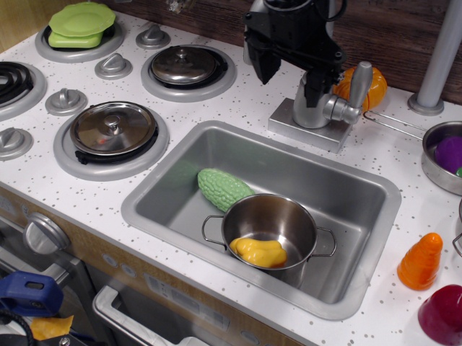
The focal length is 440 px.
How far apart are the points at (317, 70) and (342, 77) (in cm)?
2.2
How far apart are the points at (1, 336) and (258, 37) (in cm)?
30.0
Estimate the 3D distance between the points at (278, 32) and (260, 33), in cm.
3.5
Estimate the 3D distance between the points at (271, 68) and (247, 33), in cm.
4.3
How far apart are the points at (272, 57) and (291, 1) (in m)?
0.097
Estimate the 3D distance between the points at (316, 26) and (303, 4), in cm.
4.7
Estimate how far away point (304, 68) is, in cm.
37.7
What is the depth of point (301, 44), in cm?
35.5
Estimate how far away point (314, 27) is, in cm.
35.6
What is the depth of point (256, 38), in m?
0.387
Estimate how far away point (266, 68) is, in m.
0.414
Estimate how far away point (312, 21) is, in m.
0.348
